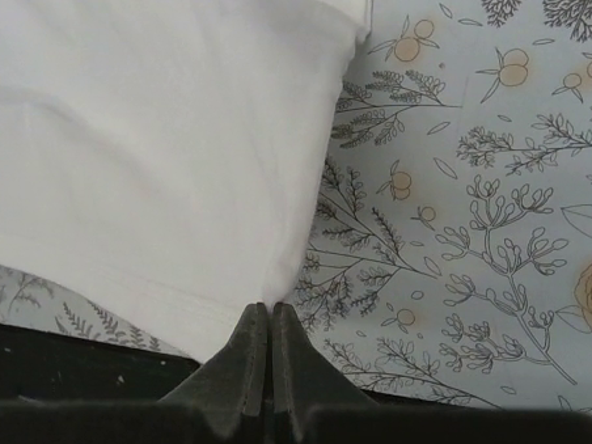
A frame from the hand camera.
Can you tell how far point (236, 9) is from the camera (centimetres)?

25.8 centimetres.

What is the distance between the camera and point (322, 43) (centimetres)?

24.0 centimetres.

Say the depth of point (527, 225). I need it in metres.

0.228 metres.

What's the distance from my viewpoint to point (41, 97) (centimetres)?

32.3 centimetres.

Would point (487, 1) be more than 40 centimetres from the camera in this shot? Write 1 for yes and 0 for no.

0

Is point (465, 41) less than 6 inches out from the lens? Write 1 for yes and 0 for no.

0

